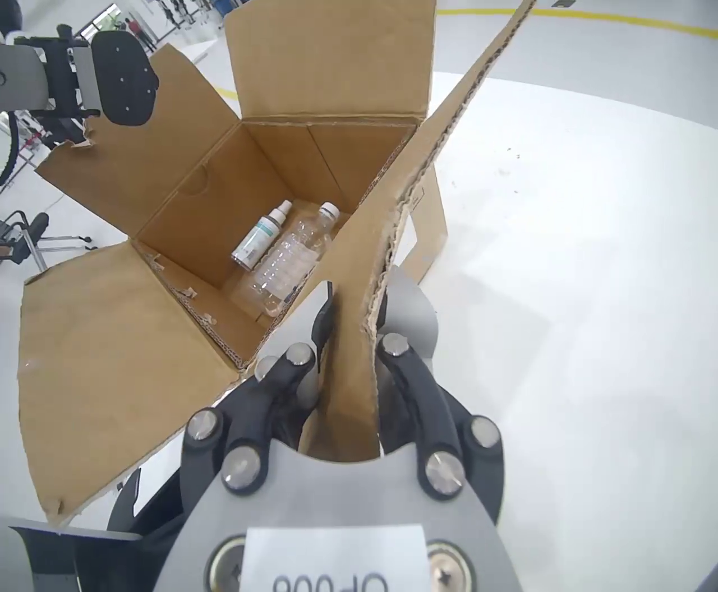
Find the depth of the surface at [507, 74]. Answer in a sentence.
Looking through the camera, the surface at [507, 74] is about 54.1 inches away.

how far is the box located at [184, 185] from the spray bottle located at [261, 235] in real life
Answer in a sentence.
The actual distance between the spray bottle located at [261, 235] and the box located at [184, 185] is close to 4.7 inches.

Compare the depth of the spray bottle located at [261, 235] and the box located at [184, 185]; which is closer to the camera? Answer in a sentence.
Of the two, the spray bottle located at [261, 235] and the box located at [184, 185], the one nearest the camera is the box.

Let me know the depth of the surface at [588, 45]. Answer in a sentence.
From where the picture was taken, the surface at [588, 45] is about 48.7 inches away.

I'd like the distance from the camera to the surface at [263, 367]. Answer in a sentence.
The surface at [263, 367] lies at roughly 3.2 inches from the camera.

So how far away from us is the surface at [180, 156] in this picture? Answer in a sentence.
Looking through the camera, the surface at [180, 156] is about 13.4 inches away.

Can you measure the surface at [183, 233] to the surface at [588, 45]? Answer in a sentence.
The vector from the surface at [183, 233] to the surface at [588, 45] has a length of 84.0 inches.

